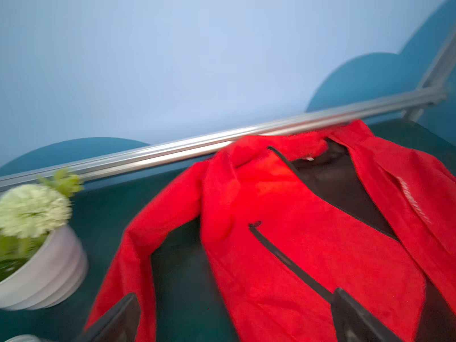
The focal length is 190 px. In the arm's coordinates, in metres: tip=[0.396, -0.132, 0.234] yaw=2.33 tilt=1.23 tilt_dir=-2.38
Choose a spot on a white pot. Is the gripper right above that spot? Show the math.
White pot: pixel (49, 277)
Going straight down, the gripper lands: below the image
Error right in the image ≈ -0.242 m
Error up in the image ≈ 0.070 m
Image right, in the arm's axes = (cos(yaw), sin(yaw)) = (cos(2.33), sin(2.33)) = (-0.688, 0.725)
Image up, in the arm's axes = (-sin(yaw), cos(yaw)) = (-0.725, -0.688)
Move = error right × image right + error up × image up = -0.242 × (-0.688, 0.725) + 0.070 × (-0.725, -0.688) = (0.116, -0.224) m
Goal = tip + move = (0.396, -0.132) + (0.116, -0.224) = (0.512, -0.356) m
Length of the move = √(0.116² + (-0.224)²) = 0.252 m
Lined up (within 0.02 m)? 0.252 ≥ 0.02, so no
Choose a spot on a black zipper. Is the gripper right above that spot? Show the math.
Black zipper: pixel (321, 290)
Going straight down, the gripper lands: below the image
Error right in the image ≈ 0.136 m
Error up in the image ≈ 0.066 m
Image right, in the arm's axes = (cos(yaw), sin(yaw)) = (cos(2.33), sin(2.33)) = (-0.688, 0.725)
Image up, in the arm's axes = (-sin(yaw), cos(yaw)) = (-0.725, -0.688)
Move = error right × image right + error up × image up = 0.136 × (-0.688, 0.725) + 0.066 × (-0.725, -0.688) = (-0.141, 0.053) m
Goal = tip + move = (0.396, -0.132) + (-0.141, 0.053) = (0.255, -0.079) m
Length of the move = √((-0.141)² + 0.053²) = 0.151 m
Lined up (within 0.02 m)? 0.151 ≥ 0.02, so no
